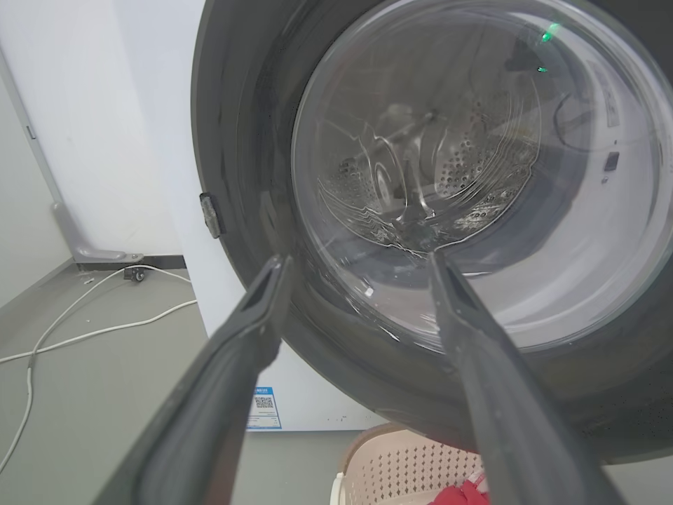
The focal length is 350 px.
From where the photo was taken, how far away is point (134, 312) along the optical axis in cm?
100.7

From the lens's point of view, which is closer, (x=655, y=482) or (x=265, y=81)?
(x=265, y=81)

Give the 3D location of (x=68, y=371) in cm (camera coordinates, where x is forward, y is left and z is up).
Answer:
(83.3, 61.9, -27.5)

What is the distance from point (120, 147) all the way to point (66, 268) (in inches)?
18.20

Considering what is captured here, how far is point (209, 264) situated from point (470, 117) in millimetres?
357

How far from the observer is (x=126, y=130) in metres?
0.961

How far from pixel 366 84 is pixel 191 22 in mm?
171

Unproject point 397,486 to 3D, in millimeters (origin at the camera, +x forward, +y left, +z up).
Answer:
(504, -90, -345)

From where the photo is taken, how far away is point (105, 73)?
2.909 ft

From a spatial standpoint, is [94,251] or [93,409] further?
[94,251]

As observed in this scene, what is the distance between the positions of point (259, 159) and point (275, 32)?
11.4cm

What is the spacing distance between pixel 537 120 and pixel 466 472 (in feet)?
1.630

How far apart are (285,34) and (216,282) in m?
0.301

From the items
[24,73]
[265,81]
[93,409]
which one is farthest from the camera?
[24,73]

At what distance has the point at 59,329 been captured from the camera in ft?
3.181

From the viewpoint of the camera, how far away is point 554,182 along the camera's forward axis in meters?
0.375

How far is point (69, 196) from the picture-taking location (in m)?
1.083

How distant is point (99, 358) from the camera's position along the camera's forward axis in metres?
0.861

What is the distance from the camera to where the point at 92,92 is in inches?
36.03

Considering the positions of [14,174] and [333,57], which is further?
[14,174]

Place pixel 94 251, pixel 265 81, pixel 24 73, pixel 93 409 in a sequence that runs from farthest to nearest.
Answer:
pixel 94 251 > pixel 24 73 > pixel 93 409 > pixel 265 81

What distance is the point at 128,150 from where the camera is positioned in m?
0.989

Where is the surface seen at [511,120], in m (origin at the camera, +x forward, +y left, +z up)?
(0.362, -0.194, 0.148)
